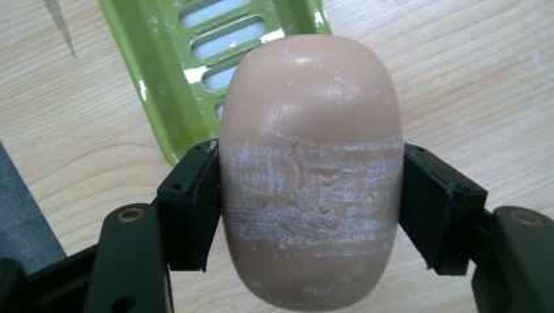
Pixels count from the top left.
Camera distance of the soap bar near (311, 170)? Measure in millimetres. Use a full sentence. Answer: Relative to the camera, the soap bar near (311, 170) sits at a depth of 75 mm.
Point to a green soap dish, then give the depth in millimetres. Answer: (170, 84), 147 mm
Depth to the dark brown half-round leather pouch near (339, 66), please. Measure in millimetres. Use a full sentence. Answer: I can't spot any dark brown half-round leather pouch.
